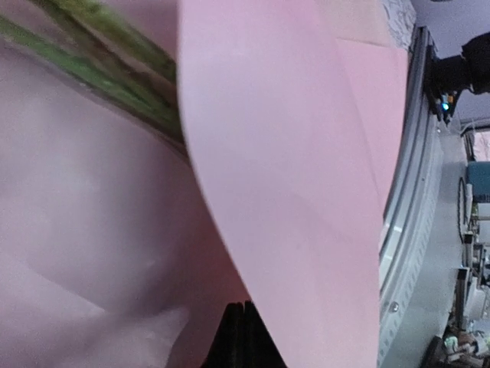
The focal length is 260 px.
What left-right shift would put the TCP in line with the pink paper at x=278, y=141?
It's 1.6 centimetres right.
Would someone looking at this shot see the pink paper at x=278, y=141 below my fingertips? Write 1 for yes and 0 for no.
0.
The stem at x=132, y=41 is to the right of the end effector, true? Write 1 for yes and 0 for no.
0
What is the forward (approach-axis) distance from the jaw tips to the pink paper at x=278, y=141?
5.7 centimetres along the approach axis.
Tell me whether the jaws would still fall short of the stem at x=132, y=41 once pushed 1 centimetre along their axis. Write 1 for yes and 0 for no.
1
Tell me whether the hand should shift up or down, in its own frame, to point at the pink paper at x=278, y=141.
Move the gripper up.
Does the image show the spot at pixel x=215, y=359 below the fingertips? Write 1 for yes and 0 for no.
1.
